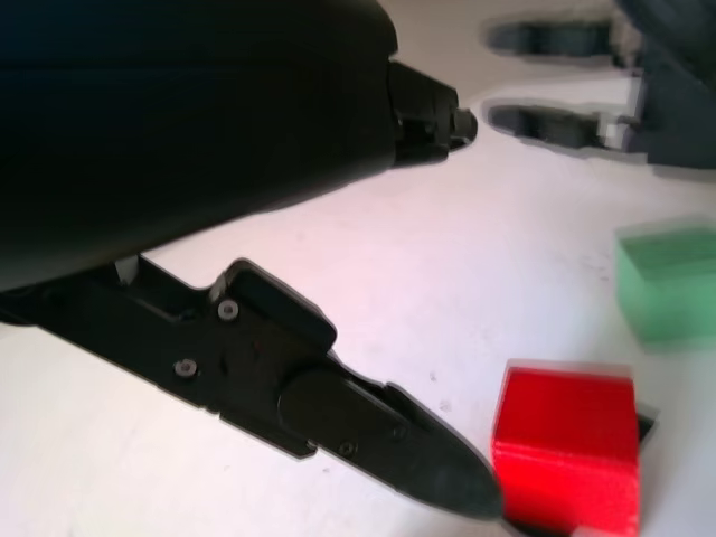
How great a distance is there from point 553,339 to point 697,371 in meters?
0.07

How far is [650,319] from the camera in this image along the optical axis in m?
0.24

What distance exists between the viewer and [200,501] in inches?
9.66

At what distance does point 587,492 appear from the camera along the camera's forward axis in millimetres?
164

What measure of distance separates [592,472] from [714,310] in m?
0.12

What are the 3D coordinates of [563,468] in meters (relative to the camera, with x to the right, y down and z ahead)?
(0.077, 0.077, 0.163)

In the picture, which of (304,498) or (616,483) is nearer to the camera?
(616,483)

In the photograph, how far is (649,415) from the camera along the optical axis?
0.22 meters

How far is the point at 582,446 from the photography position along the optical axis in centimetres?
16.4

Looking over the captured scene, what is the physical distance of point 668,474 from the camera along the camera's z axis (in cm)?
19.5

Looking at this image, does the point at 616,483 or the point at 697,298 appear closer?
the point at 616,483

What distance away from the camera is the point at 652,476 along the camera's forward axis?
0.642 ft

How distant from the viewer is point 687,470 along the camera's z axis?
19.5cm

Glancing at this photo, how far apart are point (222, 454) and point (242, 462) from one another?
0.02 m

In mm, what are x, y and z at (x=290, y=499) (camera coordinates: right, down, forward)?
(-35, 125, 232)

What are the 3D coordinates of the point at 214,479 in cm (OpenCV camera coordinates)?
(-8.4, 12.6, 25.6)

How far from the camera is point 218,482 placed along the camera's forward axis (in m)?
0.25

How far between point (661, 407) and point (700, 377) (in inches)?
1.25

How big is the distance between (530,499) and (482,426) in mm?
61

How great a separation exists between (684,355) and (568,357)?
0.06 metres
